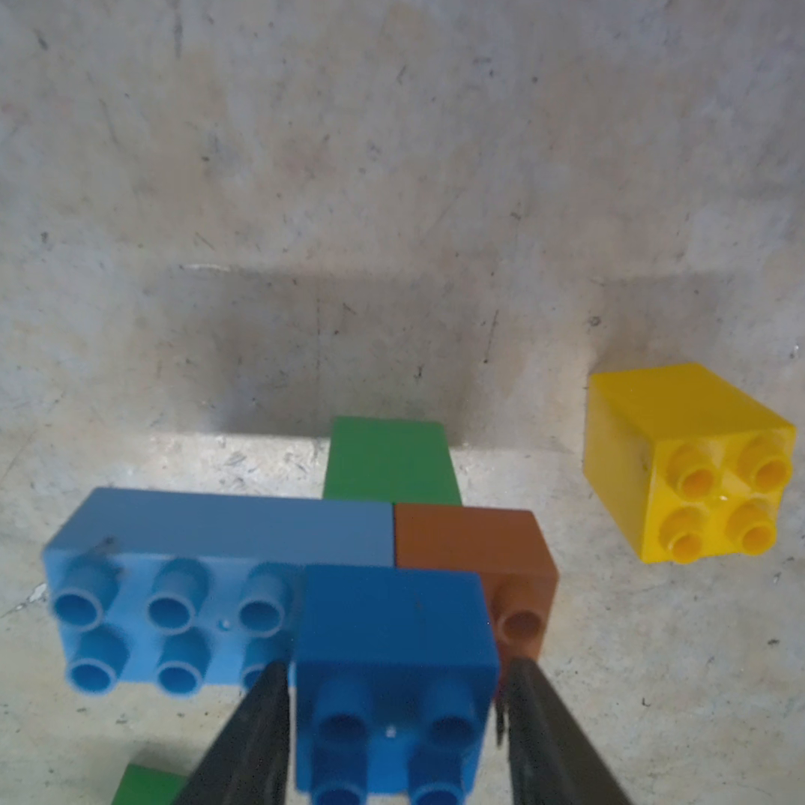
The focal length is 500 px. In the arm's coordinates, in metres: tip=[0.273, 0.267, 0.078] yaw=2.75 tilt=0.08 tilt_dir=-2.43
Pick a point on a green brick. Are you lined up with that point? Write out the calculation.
Green brick: at (391, 462)
Spot straight below the gripper: (408, 671)
Gap right in the image ≈ -0.003 m
Gap up in the image ≈ 0.016 m
Image right, in the arm's axes = (cos(yaw), sin(yaw)) = (cos(2.75), sin(2.75)) = (-0.924, 0.382)
Image up, in the arm's axes = (-sin(yaw), cos(yaw)) = (-0.382, -0.924)
Move = gap right × image right + gap up × image up = -0.003 × (-0.924, 0.382) + 0.016 × (-0.382, -0.924) = (-0.003, -0.016) m
New position = tip + move = (0.273, 0.267) + (-0.003, -0.016) = (0.270, 0.251) m
Length of the move = √((-0.003)² + (-0.016)²) = 0.016 m
Lined up (within 0.02 m)? 0.016 < 0.02, so yes
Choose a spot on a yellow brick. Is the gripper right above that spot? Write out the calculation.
Yellow brick: at (686, 447)
Spot straight below the gripper: (408, 671)
Gap right in the image ≈ 0.062 m
Gap up in the image ≈ 0.028 m
Image right, in the arm's axes = (cos(yaw), sin(yaw)) = (cos(2.75), sin(2.75)) = (-0.924, 0.382)
Image up, in the arm's axes = (-sin(yaw), cos(yaw)) = (-0.382, -0.924)
Move = gap right × image right + gap up × image up = 0.062 × (-0.924, 0.382) + 0.028 × (-0.382, -0.924) = (-0.068, -0.002) m
New position = tip + move = (0.273, 0.267) + (-0.068, -0.002) = (0.205, 0.265) m
Length of the move = √((-0.068)² + (-0.002)²) = 0.068 m
Lined up (within 0.02 m)? 0.068 ≥ 0.02, so no
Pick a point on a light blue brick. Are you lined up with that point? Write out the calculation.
Light blue brick: at (176, 572)
Spot straight below the gripper: (408, 671)
Gap right in the image ≈ -0.044 m
Gap up in the image ≈ 0.017 m
Image right, in the arm's axes = (cos(yaw), sin(yaw)) = (cos(2.75), sin(2.75)) = (-0.924, 0.382)
Image up, in the arm's axes = (-sin(yaw), cos(yaw)) = (-0.382, -0.924)
Move = gap right × image right + gap up × image up = -0.044 × (-0.924, 0.382) + 0.017 × (-0.382, -0.924) = (0.034, -0.033) m
New position = tip + move = (0.273, 0.267) + (0.034, -0.033) = (0.307, 0.234) m
Length of the move = √(0.034² + (-0.033)²) = 0.047 m
Lined up (within 0.02 m)? 0.047 ≥ 0.02, so no
